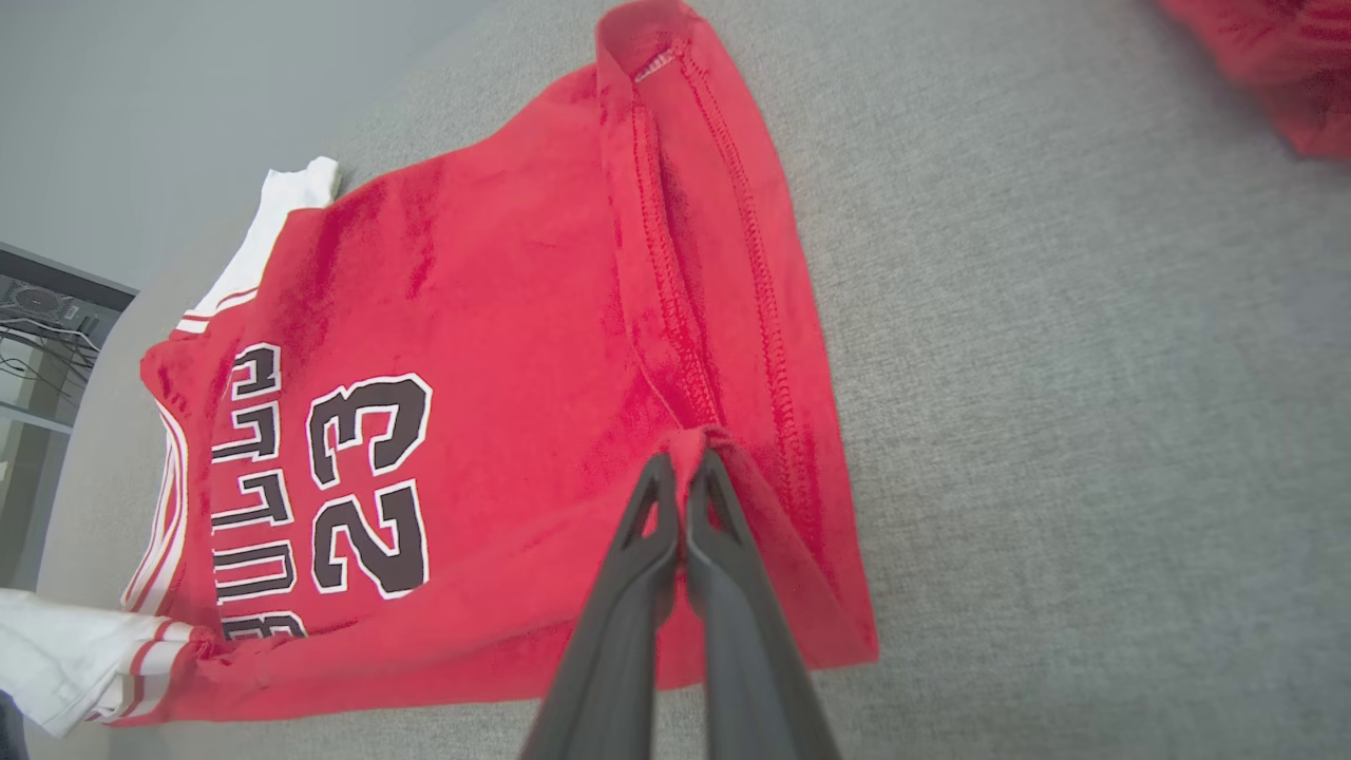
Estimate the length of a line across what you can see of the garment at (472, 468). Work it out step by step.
Physical size ≈ 21.2 cm
Opposite edges: (441, 156), (496, 698)
Apparent size = √((496 − 441)² + (698 − 156)²) = 545 px
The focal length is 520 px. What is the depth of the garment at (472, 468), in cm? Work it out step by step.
Depth = focal length × physical size / apparent size = 520 × 21.2 / 545 = 20.2 cm
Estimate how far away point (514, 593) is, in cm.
15.1
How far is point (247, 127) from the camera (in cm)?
61.8
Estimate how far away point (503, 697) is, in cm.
17.1
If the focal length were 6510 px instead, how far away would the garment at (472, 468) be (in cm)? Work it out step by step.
Depth = focal length × physical size / apparent size = 6510 × 21.2 / 545 = 253.2 cm
